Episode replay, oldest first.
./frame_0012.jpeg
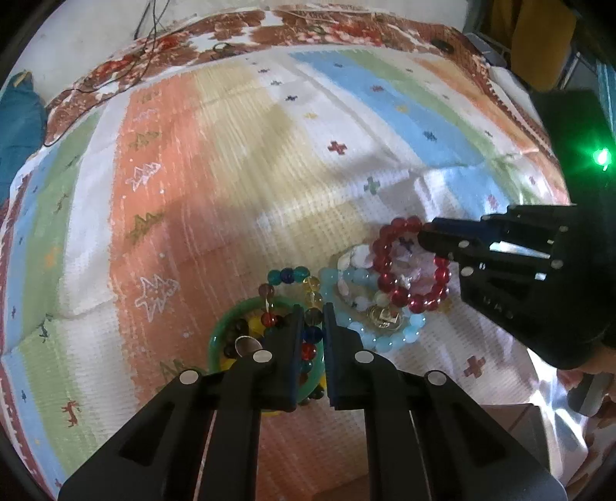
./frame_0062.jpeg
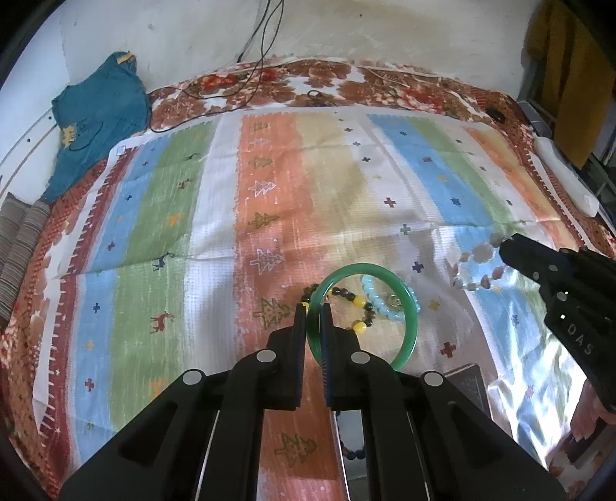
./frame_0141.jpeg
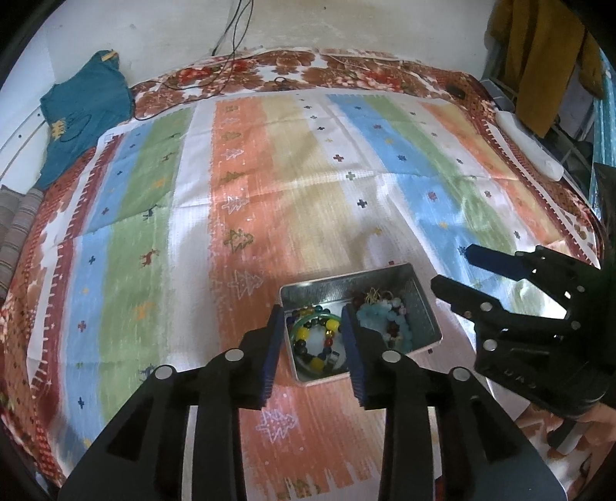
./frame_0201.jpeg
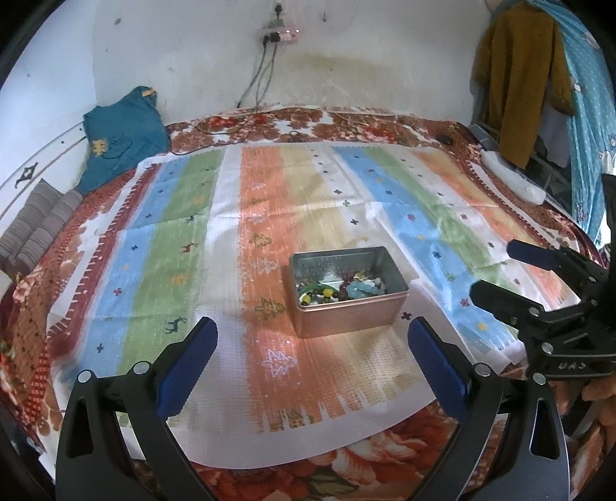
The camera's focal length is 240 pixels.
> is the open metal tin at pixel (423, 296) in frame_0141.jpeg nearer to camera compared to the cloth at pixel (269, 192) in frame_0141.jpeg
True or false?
true
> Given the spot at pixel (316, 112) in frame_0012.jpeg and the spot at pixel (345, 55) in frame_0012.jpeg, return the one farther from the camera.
the spot at pixel (345, 55) in frame_0012.jpeg
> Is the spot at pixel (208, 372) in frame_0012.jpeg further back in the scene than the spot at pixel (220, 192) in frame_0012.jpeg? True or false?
false
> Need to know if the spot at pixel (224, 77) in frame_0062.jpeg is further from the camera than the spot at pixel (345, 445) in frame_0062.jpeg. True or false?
true
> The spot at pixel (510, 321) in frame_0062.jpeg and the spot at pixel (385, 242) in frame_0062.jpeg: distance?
22.5 cm
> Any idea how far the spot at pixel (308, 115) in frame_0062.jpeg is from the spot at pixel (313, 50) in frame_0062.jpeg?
40.9 cm
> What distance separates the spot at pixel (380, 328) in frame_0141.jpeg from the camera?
25.0 cm
